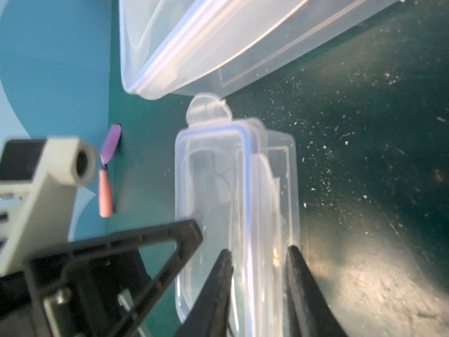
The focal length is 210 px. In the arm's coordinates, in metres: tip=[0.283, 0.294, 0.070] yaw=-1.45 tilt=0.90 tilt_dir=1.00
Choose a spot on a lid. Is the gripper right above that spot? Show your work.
Lid: pixel (246, 196)
Spot straight below the gripper: (266, 262)
Error right in the picture ≈ -0.010 m
Error up in the picture ≈ 0.027 m
Picture right, in the arm's axes = (cos(yaw), sin(yaw)) = (cos(-1.45), sin(-1.45)) = (0.121, -0.993)
Picture up, in the arm's axes = (-sin(yaw), cos(yaw)) = (0.993, 0.121)
Move = error right × picture right + error up × picture up = -0.010 × (0.121, -0.993) + 0.027 × (0.993, 0.121) = (0.026, 0.013) m
New position = tip + move = (0.283, 0.294) + (0.026, 0.013) = (0.309, 0.307) m
Length of the move = √(0.026² + 0.013²) = 0.029 m
Lined up (within 0.02 m)? 0.029 ≥ 0.02, so no
